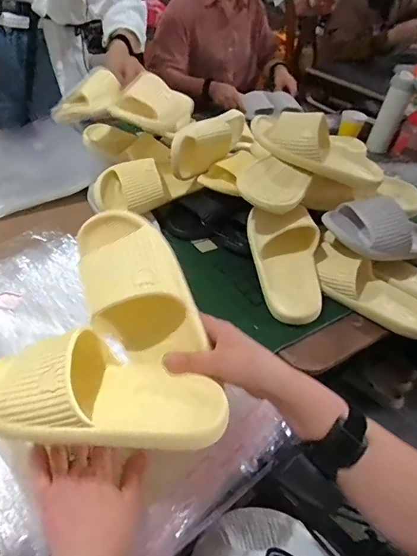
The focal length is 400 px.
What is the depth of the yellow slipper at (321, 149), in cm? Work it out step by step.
Edge pixels: (251, 122), (383, 173)
Physical size across the line of sight ≈ 25.6 cm
Size in pixels = √((383 − 251)² + (173 − 122)²) = 142 px
Distance = focal length × physical size / size in pixels = 400 × 25.6 / 142 = 72.1 cm
